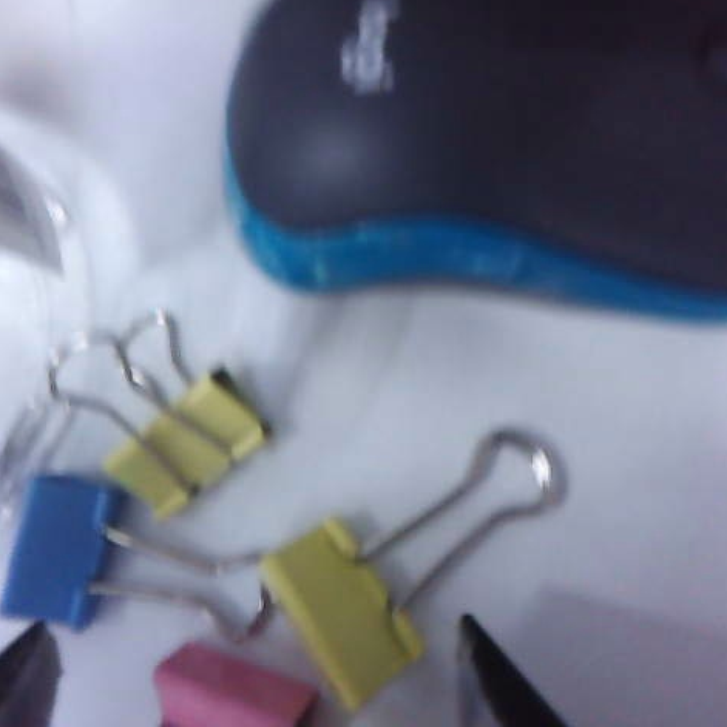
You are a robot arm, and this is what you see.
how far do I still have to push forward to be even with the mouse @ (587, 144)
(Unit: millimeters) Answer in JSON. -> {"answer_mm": 26}
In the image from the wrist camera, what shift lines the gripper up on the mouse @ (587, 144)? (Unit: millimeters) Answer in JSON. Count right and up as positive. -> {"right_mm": 40, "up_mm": 58}
